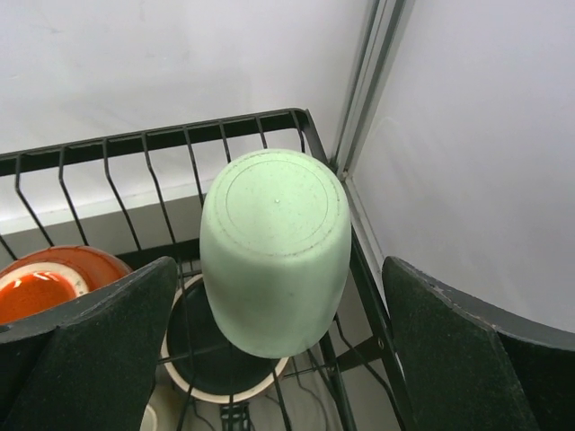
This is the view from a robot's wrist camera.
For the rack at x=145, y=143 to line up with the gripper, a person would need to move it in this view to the right.
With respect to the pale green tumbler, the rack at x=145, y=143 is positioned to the left in the frame.
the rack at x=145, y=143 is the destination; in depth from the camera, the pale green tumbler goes farther
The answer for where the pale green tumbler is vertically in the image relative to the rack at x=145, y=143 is down.
